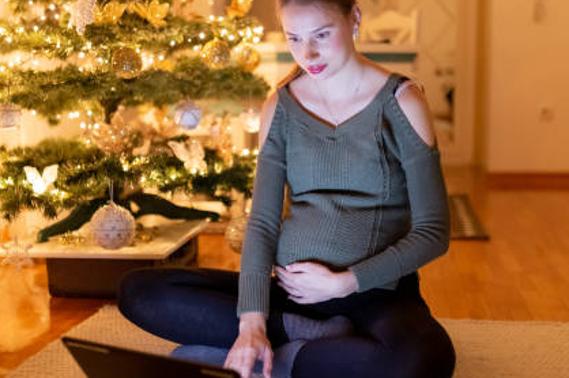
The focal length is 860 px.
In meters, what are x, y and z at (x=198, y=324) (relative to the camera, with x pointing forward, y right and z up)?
(1.64, -0.17, -0.26)

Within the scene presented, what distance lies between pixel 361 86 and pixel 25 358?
1.02 m

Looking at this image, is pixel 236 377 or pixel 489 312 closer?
pixel 236 377

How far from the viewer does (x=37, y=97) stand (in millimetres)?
2520

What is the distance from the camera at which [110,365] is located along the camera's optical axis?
4.36 feet

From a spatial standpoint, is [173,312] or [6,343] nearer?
[173,312]

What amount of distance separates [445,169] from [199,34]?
3.38 meters

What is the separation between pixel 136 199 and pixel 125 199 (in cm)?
3

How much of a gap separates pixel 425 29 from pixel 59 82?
12.7 ft

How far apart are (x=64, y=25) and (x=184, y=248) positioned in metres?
0.81

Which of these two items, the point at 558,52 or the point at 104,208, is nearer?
the point at 104,208

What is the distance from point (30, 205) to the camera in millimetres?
2482

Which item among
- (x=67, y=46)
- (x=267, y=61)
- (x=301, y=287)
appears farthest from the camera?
(x=267, y=61)

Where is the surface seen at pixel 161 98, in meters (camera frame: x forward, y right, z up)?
(2.76, -0.40, 0.29)

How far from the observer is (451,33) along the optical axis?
5951 mm

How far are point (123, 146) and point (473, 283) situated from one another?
1.16m

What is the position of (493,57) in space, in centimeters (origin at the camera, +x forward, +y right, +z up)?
(507, 122, 77)

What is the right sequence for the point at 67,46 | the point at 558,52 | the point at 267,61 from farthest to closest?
the point at 558,52
the point at 267,61
the point at 67,46

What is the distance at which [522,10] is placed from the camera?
497 cm

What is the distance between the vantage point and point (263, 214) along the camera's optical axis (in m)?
1.63

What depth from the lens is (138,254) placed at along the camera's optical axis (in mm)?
2472

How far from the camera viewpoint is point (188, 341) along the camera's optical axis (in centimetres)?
167

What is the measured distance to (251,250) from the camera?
5.18 ft
